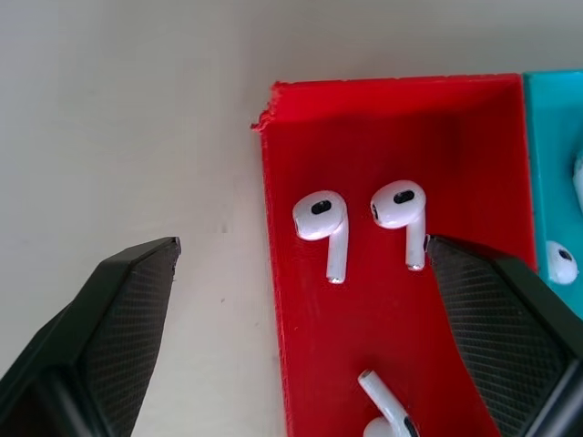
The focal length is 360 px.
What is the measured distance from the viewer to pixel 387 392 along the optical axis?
149 mm

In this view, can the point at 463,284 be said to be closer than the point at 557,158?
Yes

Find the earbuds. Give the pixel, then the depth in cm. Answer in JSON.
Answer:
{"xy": [324, 227], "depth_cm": 14.3}

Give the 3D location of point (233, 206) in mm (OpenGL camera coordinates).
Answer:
(-22, 5, -151)

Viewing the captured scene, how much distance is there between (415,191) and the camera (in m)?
0.15

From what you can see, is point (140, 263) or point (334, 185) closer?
point (140, 263)

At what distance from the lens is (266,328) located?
0.15 meters

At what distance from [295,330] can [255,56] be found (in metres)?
0.12

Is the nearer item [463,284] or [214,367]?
[463,284]

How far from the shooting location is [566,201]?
0.529 ft

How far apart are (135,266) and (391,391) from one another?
127mm

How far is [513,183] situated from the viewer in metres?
0.14

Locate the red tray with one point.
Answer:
(392,128)

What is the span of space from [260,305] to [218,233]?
0.04 meters

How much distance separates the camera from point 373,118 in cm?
15.5

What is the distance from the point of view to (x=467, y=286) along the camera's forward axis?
82mm

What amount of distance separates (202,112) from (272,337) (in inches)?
3.91

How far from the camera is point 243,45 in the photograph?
0.15 m

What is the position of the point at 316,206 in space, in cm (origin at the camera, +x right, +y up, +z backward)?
(1.2, 0.5, -14.6)
